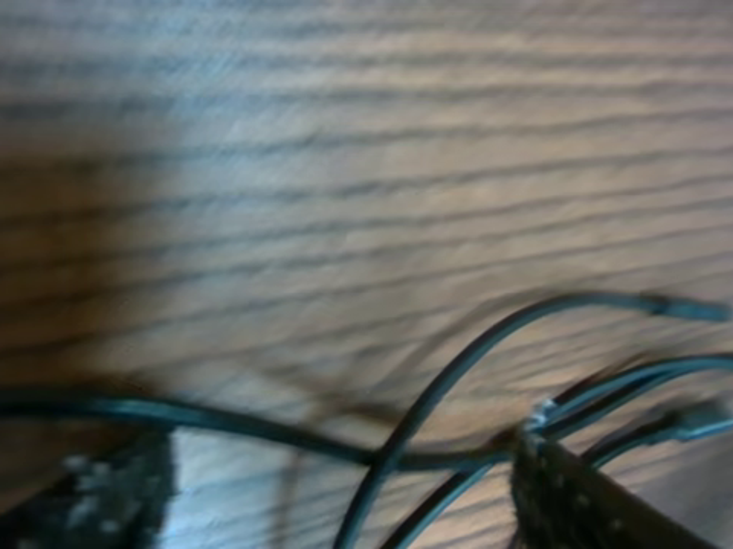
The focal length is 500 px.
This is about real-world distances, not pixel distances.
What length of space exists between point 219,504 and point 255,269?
0.051 m

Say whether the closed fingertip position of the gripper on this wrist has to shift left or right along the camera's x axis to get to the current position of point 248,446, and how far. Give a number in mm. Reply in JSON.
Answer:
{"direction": "left", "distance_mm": 21}

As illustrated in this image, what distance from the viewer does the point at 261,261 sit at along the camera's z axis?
0.099 meters

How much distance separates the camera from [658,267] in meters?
0.165

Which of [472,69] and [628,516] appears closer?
[628,516]

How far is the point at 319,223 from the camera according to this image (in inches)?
4.07

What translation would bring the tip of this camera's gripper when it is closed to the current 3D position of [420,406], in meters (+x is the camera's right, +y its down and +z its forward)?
(0.018, -0.001, 0.031)

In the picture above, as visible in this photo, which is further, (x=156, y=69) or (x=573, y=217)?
(x=573, y=217)

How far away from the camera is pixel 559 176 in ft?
0.443

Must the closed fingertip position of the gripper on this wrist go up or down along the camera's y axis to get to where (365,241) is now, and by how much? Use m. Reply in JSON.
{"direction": "up", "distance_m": 0.041}

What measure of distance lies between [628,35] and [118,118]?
13.3cm

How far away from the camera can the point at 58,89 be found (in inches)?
3.04

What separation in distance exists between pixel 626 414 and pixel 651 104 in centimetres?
10.1

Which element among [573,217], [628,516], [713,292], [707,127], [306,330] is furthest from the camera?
[713,292]

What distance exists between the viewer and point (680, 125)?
157 mm

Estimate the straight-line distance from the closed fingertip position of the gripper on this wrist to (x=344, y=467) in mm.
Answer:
26

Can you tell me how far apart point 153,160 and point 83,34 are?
0.022 metres

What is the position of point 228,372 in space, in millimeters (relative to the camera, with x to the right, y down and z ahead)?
(-28, 20, 100)

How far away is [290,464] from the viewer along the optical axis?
11.1cm

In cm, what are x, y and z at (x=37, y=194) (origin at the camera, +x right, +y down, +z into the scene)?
(-5.4, -1.3, 7.8)

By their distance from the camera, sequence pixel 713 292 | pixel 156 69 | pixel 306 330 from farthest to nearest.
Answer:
1. pixel 713 292
2. pixel 306 330
3. pixel 156 69

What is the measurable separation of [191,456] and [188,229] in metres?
0.046

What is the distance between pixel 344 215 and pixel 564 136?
2.67 inches

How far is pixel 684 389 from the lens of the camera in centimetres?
18.8

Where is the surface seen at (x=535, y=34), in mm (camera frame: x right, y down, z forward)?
(41, -59, 122)

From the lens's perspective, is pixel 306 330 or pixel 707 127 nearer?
pixel 306 330

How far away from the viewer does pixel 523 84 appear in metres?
0.123
